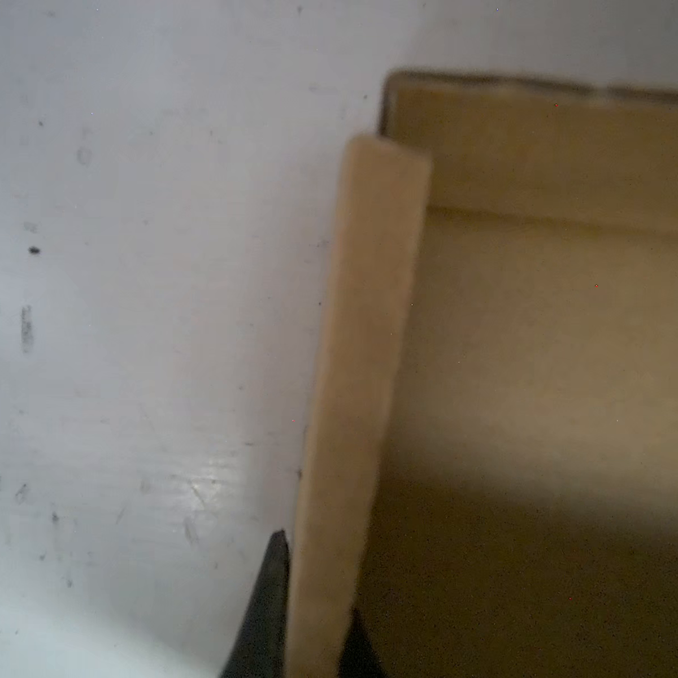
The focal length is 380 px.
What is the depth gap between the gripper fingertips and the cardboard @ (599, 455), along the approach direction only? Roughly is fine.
6 millimetres
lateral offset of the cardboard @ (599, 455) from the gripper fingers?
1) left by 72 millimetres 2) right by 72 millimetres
2
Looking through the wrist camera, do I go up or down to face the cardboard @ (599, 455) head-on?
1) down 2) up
2
